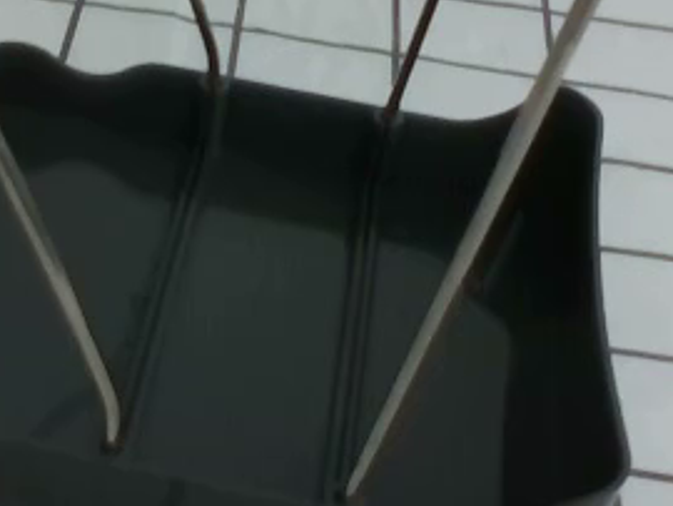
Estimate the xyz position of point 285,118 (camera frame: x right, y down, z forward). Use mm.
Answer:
(-14, -38, 430)

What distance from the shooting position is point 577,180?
43.0 centimetres

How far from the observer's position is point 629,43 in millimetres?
529

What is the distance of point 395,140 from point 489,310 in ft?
0.194

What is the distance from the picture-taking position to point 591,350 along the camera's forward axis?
37.8 centimetres

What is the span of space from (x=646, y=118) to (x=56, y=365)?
0.226 metres

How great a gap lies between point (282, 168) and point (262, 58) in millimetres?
60

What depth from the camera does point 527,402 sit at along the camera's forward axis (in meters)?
0.380

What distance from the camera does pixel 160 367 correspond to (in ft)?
1.202

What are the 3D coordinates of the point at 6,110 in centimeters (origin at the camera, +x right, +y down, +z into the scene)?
(-9.4, -4.1, 42.7)

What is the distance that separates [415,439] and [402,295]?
0.169ft

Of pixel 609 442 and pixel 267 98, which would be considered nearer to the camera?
pixel 609 442

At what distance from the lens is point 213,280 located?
15.50 inches

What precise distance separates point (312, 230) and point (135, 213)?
0.161ft

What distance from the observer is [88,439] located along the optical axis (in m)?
0.345

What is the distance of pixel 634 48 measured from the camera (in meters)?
0.527

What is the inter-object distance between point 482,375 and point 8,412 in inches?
4.73

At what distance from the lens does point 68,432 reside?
0.345 m

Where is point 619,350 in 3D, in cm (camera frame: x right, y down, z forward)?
(7.5, 2.6, 41.0)
